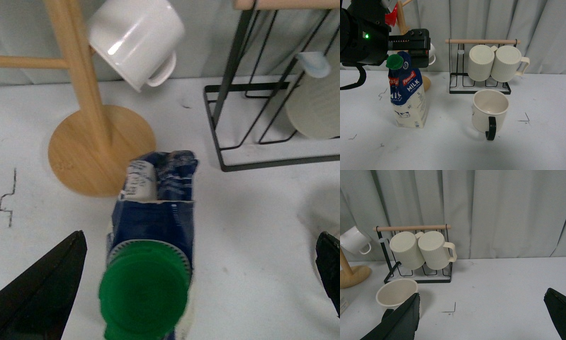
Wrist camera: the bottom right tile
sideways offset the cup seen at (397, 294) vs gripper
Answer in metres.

0.188 to the left

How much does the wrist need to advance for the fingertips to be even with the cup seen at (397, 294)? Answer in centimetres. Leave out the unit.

23.8

